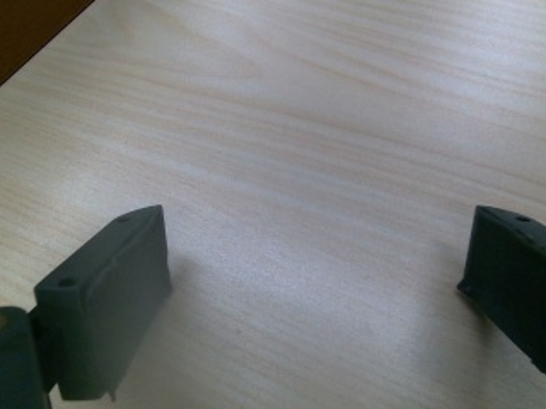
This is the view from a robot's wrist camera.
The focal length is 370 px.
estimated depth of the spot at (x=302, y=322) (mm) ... 99
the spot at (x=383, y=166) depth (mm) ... 121
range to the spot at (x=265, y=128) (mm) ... 130
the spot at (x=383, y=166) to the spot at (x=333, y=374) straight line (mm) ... 66
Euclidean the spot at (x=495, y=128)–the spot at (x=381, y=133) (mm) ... 40
